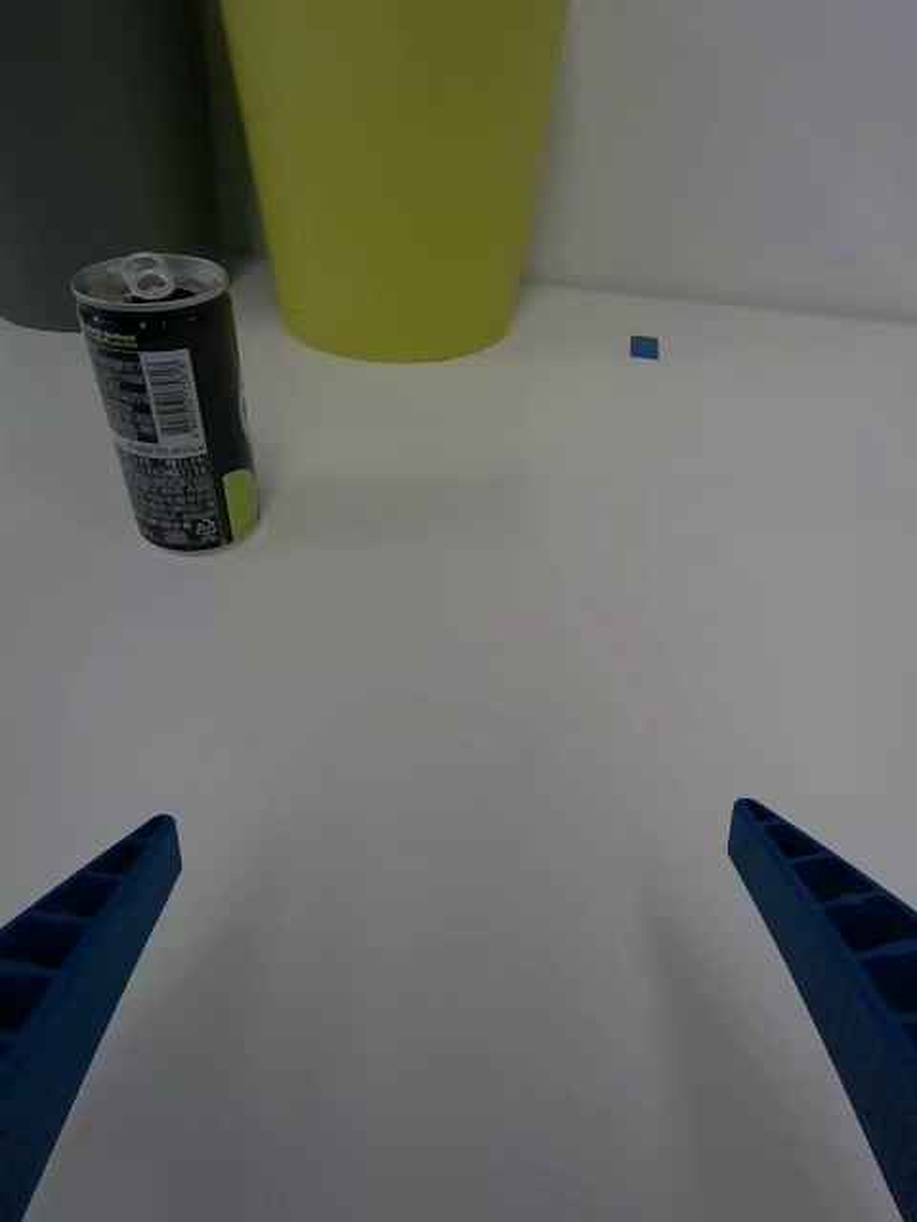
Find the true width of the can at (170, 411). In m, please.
Maybe 0.050 m.

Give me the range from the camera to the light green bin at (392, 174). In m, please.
Looks like 0.388 m.

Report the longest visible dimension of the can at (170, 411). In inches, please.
It measures roughly 4.4 in.

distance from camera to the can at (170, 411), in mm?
Looks like 265 mm.

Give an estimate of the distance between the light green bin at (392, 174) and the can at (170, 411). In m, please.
My estimate is 0.211 m.

